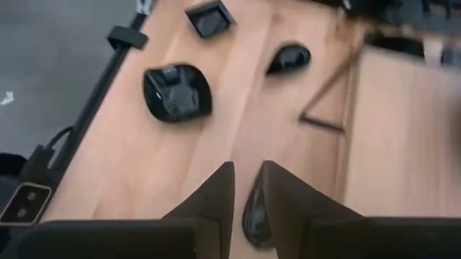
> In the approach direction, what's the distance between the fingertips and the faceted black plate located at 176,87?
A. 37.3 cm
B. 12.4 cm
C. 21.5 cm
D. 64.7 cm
C
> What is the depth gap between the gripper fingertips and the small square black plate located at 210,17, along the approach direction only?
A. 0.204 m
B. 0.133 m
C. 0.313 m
C
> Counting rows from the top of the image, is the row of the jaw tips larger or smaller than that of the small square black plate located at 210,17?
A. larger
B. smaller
A
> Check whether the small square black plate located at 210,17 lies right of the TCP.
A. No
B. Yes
A
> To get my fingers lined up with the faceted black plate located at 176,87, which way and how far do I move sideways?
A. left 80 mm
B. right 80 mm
A
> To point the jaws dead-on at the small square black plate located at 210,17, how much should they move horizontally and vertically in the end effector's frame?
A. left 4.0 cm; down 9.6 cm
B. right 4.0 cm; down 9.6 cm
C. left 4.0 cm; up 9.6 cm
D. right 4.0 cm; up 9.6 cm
C
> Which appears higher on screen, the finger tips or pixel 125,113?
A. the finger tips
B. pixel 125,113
B
